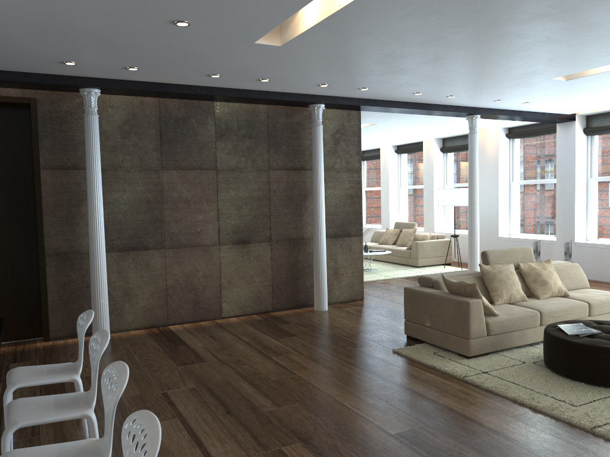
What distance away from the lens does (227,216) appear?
7.09m

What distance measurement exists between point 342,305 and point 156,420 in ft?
19.9

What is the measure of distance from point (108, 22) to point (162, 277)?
3.47 m

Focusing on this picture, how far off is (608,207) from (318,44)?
23.7ft

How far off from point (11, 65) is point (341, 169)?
441 centimetres

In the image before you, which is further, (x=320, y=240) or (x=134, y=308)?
(x=320, y=240)

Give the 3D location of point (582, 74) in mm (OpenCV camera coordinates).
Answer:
(3379, -1872, 6424)

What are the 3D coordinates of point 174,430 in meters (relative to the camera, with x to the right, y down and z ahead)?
(-0.92, 1.42, 3.71)

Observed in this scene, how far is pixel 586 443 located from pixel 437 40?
3.42 m

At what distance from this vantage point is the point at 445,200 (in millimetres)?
10987

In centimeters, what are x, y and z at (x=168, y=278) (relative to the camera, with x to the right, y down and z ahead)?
(-175, 64, 676)

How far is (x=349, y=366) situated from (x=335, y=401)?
885 mm

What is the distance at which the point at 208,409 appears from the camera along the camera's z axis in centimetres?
406

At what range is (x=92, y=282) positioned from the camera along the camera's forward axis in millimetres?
6094

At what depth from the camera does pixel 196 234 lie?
6.91 m

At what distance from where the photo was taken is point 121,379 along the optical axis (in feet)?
7.83

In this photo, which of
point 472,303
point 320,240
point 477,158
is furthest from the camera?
point 477,158

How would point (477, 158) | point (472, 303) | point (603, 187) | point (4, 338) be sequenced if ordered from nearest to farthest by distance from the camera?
point (472, 303) → point (4, 338) → point (477, 158) → point (603, 187)

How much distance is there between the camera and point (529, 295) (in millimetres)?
6165

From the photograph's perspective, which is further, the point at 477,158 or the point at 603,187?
the point at 603,187

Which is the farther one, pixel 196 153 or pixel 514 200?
pixel 514 200

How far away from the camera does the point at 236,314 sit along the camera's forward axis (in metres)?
7.21

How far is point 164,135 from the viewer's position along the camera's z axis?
21.9 ft
